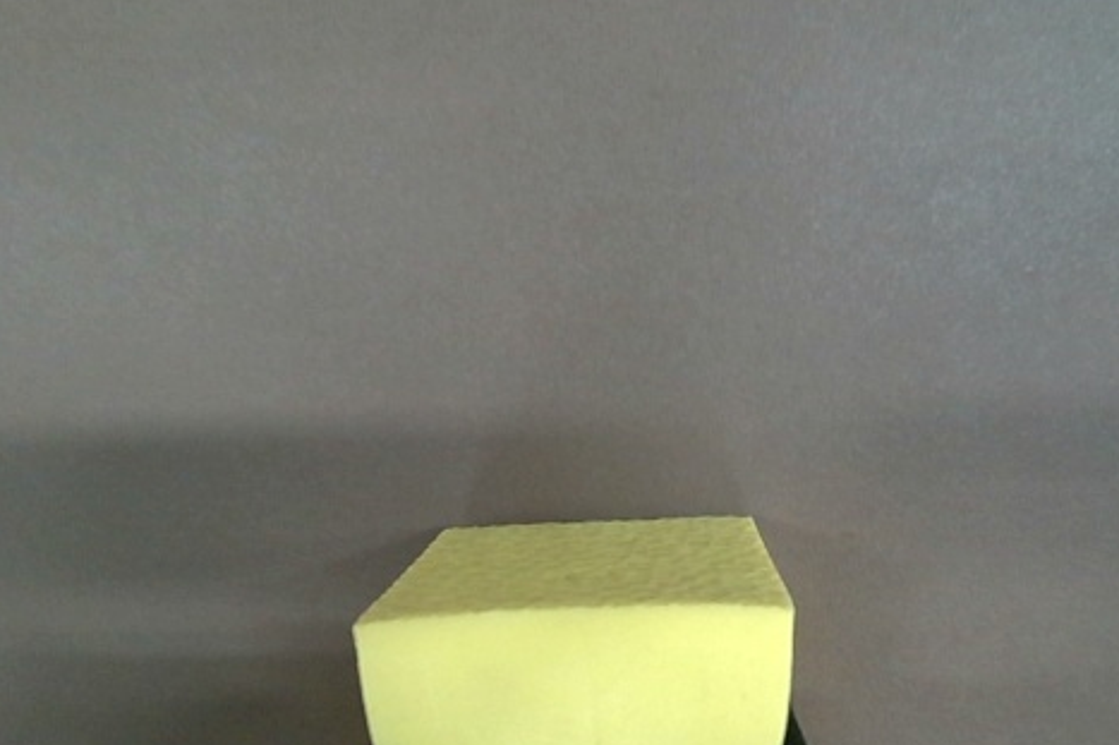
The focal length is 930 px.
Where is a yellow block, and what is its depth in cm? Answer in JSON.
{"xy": [578, 681], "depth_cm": 12.2}
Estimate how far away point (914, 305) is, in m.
0.180
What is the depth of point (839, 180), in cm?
17.9
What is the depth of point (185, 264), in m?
0.183
